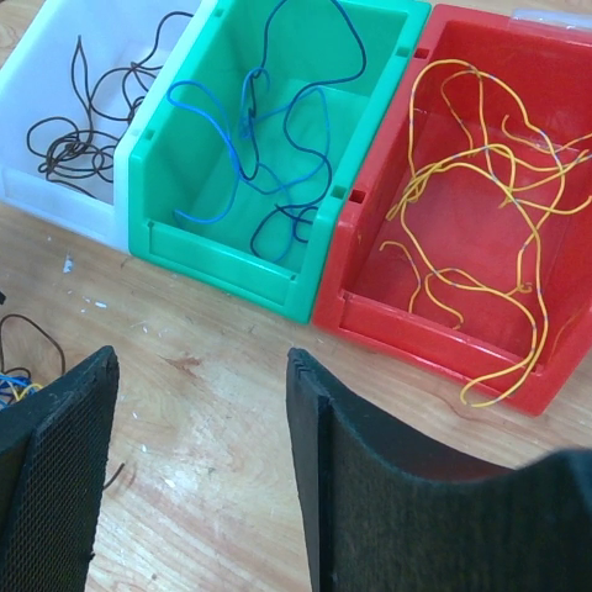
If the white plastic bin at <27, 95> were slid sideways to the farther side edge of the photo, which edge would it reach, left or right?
right

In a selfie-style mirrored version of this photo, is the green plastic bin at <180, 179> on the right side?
yes

